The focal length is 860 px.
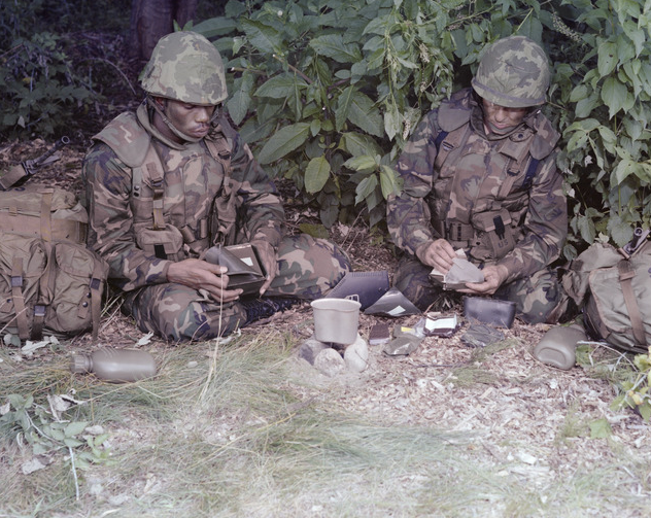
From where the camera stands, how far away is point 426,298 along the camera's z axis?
5133 mm

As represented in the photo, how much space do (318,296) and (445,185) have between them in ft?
3.28

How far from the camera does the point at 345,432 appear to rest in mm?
3880

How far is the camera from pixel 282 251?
5147 mm

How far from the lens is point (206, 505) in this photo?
3.55m

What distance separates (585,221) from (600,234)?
111mm

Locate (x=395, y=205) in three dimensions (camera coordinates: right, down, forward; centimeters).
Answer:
(41, -32, 503)

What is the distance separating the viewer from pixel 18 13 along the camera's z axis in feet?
23.2

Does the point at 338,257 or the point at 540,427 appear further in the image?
the point at 338,257

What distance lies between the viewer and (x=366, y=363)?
441 centimetres

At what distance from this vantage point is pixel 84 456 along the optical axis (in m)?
3.79

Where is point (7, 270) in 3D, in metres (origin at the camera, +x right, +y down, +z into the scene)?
(-1.64, 0.06, 4.53)

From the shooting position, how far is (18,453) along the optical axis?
382 centimetres

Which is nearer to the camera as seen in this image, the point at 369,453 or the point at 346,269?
the point at 369,453

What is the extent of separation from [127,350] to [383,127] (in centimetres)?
196

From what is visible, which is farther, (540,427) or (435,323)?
(435,323)

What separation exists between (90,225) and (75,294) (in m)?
0.42

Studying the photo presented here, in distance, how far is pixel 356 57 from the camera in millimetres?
4876

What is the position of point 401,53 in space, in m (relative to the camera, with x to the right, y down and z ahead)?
(0.41, -1.13, 4.65)

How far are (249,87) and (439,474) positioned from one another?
266cm

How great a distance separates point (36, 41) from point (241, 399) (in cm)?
364
